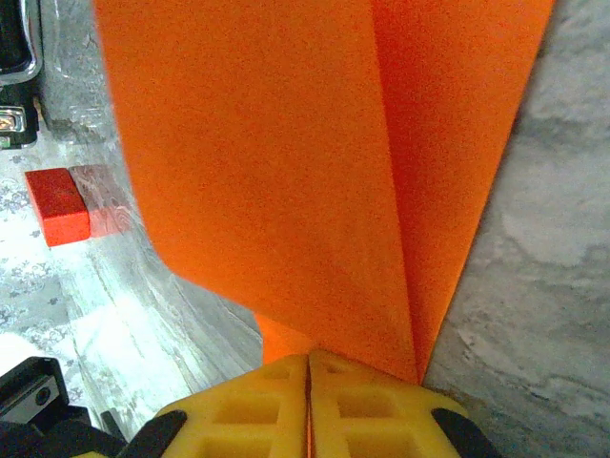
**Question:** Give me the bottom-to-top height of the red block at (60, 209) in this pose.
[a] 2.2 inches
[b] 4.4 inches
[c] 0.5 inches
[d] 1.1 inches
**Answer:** [d] 1.1 inches

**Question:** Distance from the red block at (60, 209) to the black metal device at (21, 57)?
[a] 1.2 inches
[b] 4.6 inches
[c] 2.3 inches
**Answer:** [b] 4.6 inches

